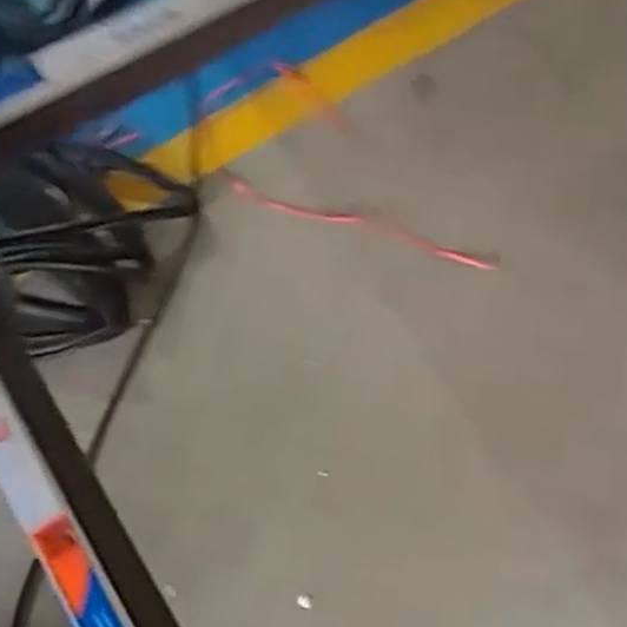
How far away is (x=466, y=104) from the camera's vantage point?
4.624ft

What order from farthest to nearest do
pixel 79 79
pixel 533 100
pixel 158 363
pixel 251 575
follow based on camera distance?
pixel 533 100, pixel 158 363, pixel 251 575, pixel 79 79

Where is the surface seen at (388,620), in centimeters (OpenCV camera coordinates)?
(9.7, 38.7, 110.9)

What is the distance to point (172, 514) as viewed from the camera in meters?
1.108

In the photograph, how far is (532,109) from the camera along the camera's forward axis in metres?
1.387

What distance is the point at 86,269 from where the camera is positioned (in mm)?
1239

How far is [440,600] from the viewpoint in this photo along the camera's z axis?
44.13 inches

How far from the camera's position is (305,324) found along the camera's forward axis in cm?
123.5

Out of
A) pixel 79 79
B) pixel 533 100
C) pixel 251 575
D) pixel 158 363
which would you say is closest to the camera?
pixel 79 79

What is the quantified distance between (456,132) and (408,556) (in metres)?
0.698

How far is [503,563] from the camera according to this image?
1.143 meters

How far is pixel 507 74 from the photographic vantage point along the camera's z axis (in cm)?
138.5

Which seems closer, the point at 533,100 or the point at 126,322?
the point at 126,322

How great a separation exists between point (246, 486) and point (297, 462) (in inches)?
2.95

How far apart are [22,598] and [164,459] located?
0.243 metres

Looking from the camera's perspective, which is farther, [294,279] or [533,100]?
[533,100]

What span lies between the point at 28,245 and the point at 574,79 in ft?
3.005

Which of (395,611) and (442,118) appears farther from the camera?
(442,118)

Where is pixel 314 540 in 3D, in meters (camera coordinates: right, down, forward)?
(0.002, 0.293, 1.132)

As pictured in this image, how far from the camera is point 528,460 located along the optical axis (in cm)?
118.1

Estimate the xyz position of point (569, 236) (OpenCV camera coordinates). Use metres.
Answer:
(0.446, -0.135, 1.426)

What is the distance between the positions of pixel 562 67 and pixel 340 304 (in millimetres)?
563

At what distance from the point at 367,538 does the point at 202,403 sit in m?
0.289
